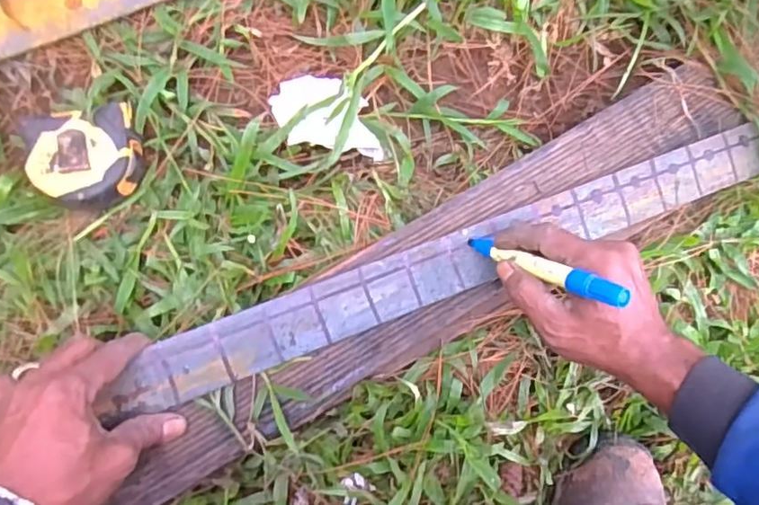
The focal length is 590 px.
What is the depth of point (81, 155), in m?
0.453
